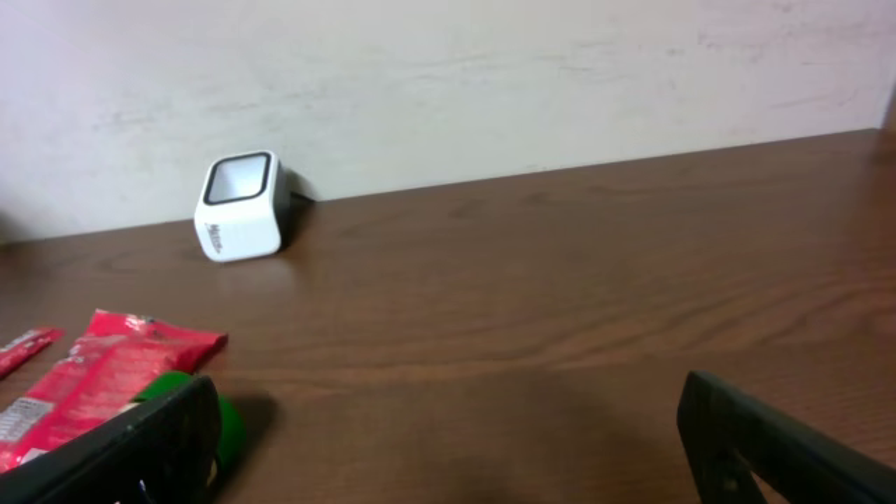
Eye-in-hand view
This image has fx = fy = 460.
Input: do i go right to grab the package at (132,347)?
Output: No.
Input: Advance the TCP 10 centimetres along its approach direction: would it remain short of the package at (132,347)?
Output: Yes.
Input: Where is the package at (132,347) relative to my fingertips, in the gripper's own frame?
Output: Left: 23.7 centimetres / down: 13.7 centimetres / forward: 20.5 centimetres.
